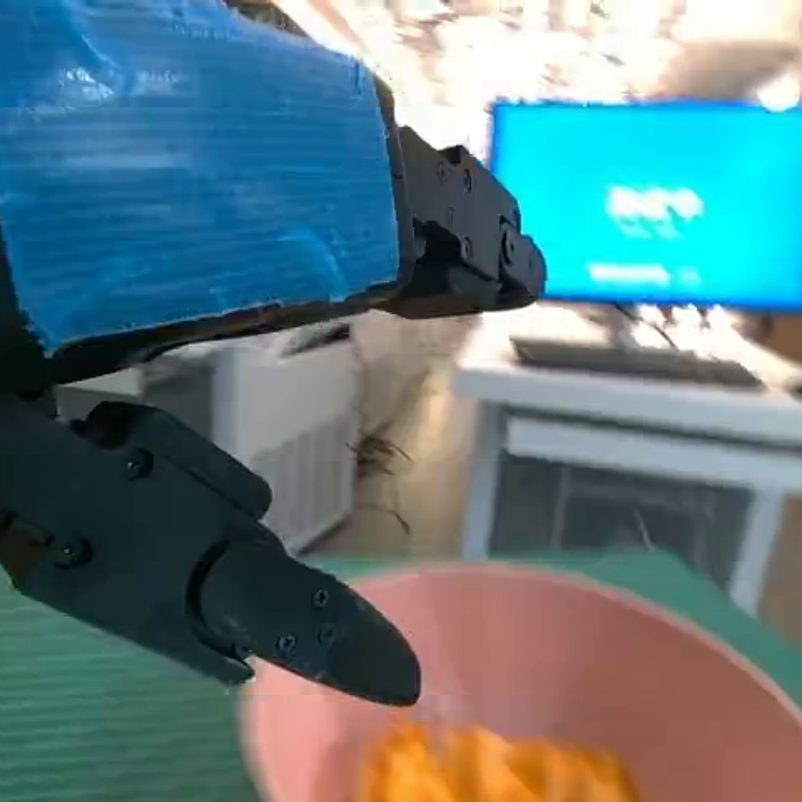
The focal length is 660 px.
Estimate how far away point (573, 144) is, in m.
1.139
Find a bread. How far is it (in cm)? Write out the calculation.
Location: (493, 772)
Edges: (365, 761), (619, 761)
Size in pixels = 619 - 365 = 254 px
Physical size ≈ 9.7 cm
Distance = focal length * physical size / size in pixels = 660 * 9.7 / 254 = 25.2 cm
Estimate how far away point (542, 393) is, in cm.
105.6
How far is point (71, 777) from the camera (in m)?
0.283
